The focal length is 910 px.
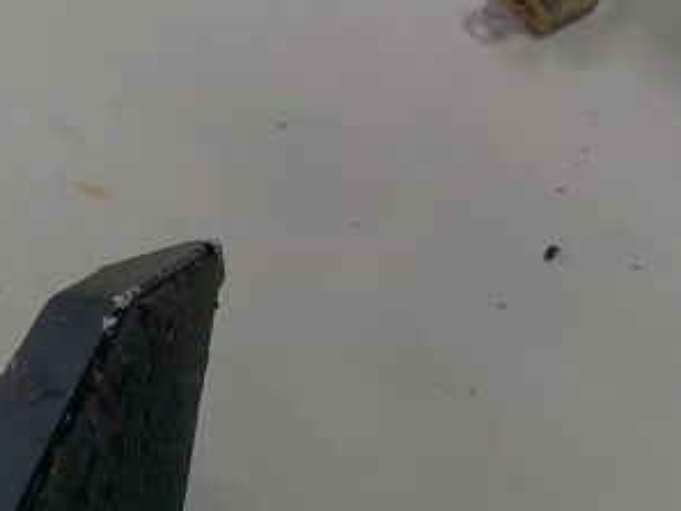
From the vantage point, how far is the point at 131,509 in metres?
0.076

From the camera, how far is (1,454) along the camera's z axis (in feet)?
0.211

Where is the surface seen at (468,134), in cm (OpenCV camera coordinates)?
(3.0, -2.9, 20.9)

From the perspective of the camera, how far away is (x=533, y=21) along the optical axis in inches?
9.21

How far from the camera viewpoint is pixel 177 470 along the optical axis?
8.9 centimetres

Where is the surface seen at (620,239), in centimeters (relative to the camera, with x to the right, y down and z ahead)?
(6.4, -0.4, 20.2)

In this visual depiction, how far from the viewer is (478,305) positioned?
17.9cm

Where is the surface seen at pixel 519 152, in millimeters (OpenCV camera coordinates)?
(43, -24, 210)

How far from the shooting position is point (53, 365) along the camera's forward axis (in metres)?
0.071

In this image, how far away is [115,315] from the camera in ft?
0.249

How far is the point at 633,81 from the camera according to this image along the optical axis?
0.770ft

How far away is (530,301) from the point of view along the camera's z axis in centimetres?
18.3
